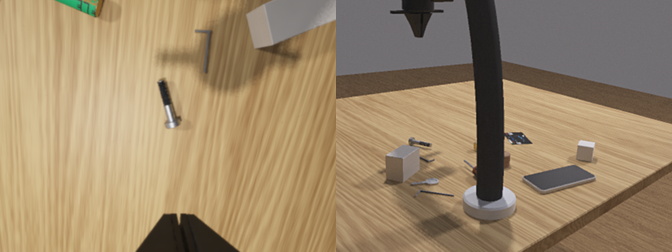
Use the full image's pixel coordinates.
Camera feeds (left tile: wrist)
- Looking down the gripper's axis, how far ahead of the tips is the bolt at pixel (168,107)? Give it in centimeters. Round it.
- The bolt at pixel (168,107) is 23cm ahead.
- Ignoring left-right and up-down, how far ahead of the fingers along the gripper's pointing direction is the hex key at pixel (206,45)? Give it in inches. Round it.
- I'd say 9in.
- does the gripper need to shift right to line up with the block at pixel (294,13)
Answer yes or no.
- Yes
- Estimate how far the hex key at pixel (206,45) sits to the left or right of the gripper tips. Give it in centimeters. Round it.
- Maybe 6cm to the right.
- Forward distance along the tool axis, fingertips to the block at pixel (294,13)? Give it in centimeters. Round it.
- Looks like 19cm.
